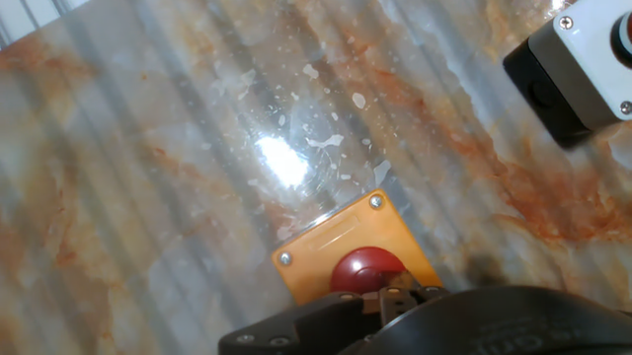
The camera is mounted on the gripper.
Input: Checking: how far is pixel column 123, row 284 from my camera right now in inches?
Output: 11.6
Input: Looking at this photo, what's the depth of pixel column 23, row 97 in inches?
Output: 11.9
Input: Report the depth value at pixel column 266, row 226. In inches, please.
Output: 11.9
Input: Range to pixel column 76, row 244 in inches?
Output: 11.6
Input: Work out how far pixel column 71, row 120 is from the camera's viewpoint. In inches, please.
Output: 11.9
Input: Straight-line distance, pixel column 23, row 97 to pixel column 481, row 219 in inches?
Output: 12.7
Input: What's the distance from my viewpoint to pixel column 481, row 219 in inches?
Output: 12.2
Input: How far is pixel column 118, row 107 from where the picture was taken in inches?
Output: 12.0
